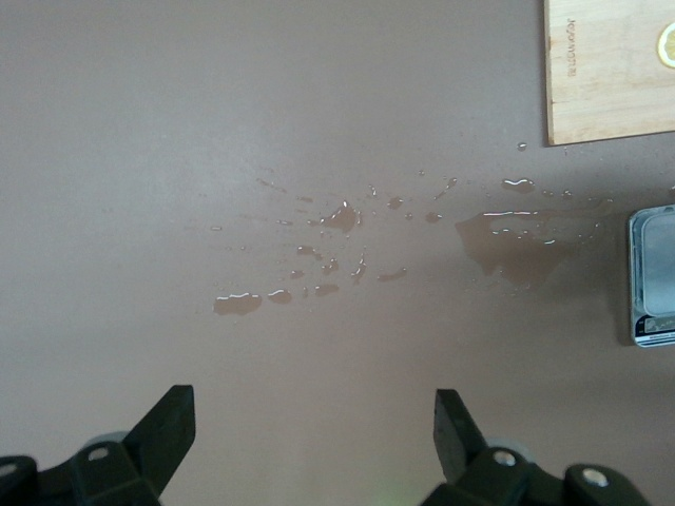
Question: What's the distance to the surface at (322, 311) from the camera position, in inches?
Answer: 24 in

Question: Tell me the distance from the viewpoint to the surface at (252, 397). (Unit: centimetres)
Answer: 63 cm

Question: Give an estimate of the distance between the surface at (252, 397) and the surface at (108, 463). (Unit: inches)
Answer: 22 in

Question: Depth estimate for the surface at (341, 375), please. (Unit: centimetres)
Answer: 63 cm

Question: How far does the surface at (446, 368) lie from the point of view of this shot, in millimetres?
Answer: 623 mm

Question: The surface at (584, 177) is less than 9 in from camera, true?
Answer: nope

